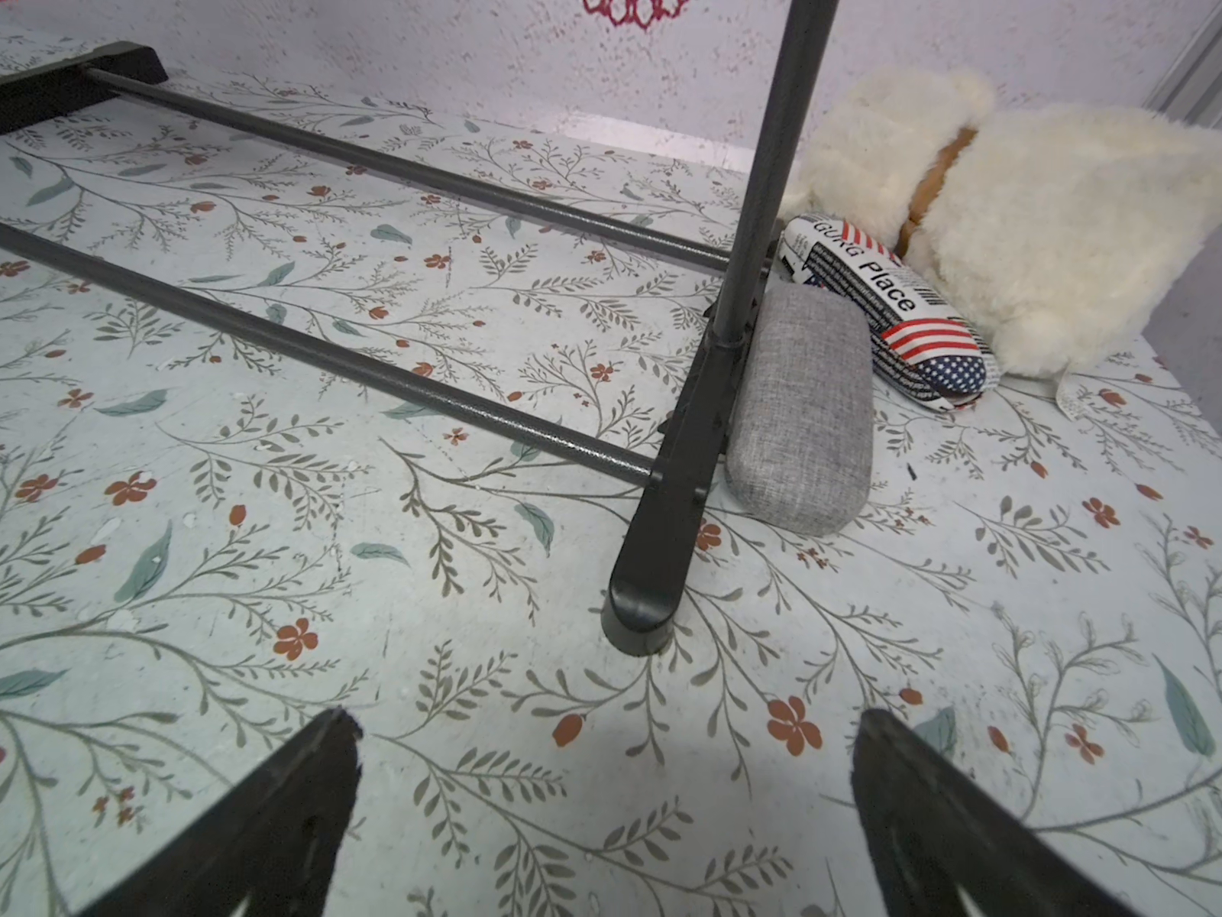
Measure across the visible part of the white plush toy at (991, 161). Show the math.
Physical size ≈ 21.6 cm
Edges: (868, 75), (1169, 286)
Size in pixels = sqrt((1169 - 868)^2 + (286 - 75)^2) = 368 px
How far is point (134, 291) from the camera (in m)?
0.29
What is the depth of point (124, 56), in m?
0.46
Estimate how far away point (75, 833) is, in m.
0.15
